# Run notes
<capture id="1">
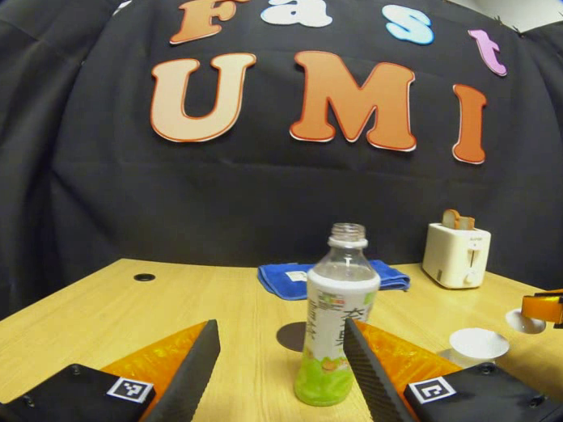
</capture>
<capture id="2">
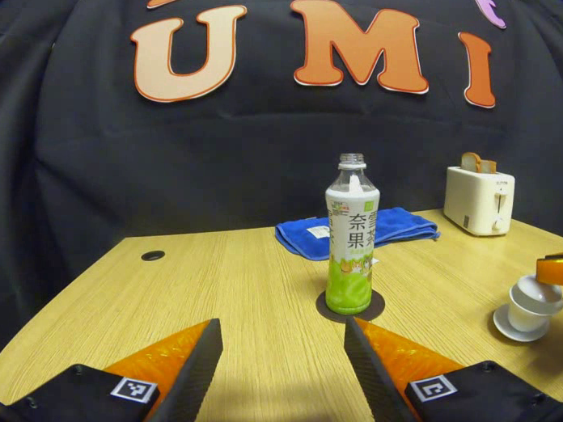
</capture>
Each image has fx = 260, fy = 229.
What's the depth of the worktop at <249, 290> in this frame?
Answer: 410 mm
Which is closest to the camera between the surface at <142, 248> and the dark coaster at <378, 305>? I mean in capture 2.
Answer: the dark coaster at <378, 305>
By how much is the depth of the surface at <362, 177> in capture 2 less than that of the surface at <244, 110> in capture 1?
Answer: 343 mm
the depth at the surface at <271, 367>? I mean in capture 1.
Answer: 283 mm
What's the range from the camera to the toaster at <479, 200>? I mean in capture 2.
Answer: 526 mm
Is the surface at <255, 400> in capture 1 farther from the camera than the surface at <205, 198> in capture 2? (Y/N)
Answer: N
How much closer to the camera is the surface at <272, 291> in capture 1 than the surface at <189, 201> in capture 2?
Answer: 89 mm
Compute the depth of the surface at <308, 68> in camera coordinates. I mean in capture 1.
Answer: 618 mm
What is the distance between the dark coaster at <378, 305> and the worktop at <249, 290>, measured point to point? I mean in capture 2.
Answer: 210 mm
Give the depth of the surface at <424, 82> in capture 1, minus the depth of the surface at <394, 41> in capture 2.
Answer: 119 mm
